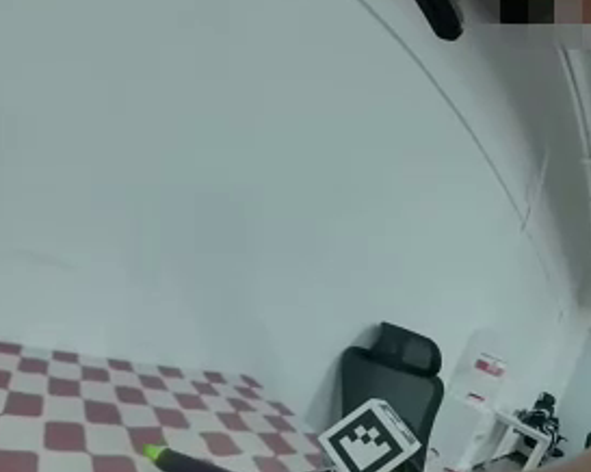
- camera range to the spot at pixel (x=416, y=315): 125cm
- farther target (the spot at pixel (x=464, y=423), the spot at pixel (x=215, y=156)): the spot at pixel (x=464, y=423)
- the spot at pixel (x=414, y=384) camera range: 106cm
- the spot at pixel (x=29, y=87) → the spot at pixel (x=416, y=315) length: 136cm
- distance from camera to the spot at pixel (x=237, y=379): 85cm
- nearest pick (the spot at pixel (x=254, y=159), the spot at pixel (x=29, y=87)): the spot at pixel (x=29, y=87)
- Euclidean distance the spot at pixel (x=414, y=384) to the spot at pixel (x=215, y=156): 98cm
